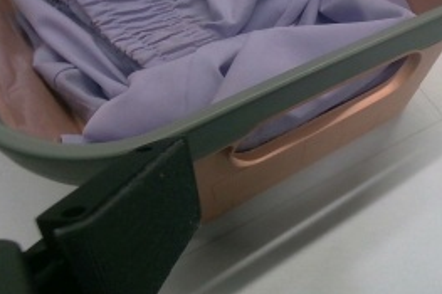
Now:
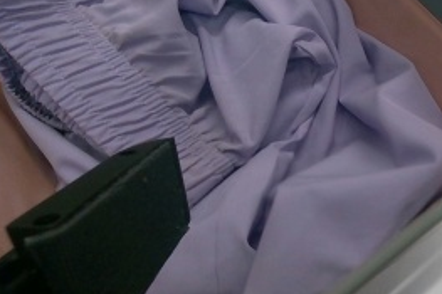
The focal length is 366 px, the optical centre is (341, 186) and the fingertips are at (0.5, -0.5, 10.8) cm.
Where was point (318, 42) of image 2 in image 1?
out of view
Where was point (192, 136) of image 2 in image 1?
[176, 17]
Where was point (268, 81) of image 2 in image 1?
out of view
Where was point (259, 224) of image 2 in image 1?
[231, 60]
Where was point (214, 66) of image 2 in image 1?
out of view
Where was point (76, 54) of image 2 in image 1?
out of view
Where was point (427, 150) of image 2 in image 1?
[396, 11]
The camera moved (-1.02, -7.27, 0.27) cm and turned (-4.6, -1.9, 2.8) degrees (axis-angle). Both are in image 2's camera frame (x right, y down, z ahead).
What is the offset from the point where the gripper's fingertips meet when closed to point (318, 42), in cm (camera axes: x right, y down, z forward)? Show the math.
Match in image 1: out of view, so can't triangulate
Estimated depth ≈ 19.0 cm
Right of the camera = (x − centre x) × depth ÷ focal length = (318 − 341) × 19.0 ÷ 366 = -1.2 cm
Down from the camera = (y − centre y) × depth ÷ focal length = (42 − 186) × 19.0 ÷ 366 = -7.5 cm
Offset = (right, down, depth) − fingertips = (-1.2, -7.5, 19.0) − (0.5, -0.5, 10.8) = (-1.7, -7.0, 8.2) cm
Would the fingertips close on that exact spot? no
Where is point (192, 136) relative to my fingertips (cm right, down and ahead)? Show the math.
Match in image 1: (176, 17)
Lens distortion: small
Without the rotation = (176, 17) rotated by (4.6, 1.9, -2.8) degrees = (175, -9)
Shift in y = -9 − 136 = -145 px
Pixels from centre = -9 − 186 = -195 px
Depth = (focal length × move down − pixels from centre × move ahead) ÷ shift = (366 × (-7.27) − (-195) × 0.27) ÷ (-145) = (-2660.82 − (-52.65)) ÷ (-145) = -2608.17 ÷ (-145) = 18.0 cm
Right of the camera = (x − centre x) × depth ÷ focal length = (192 − 341) × 18.0 ÷ 366 = -7.3 cm
Down from the camera = (y − centre y) × depth ÷ focal length = (136 − 186) × 18.0 ÷ 366 = -2.5 cm
Offset = (right, down, depth) − fingertips = (-7.3, -2.5, 18.0) − (0.5, -0.5, 10.8) = (-7.8, -2.0, 7.2) cm
Would the fingertips close on that exact spot? no
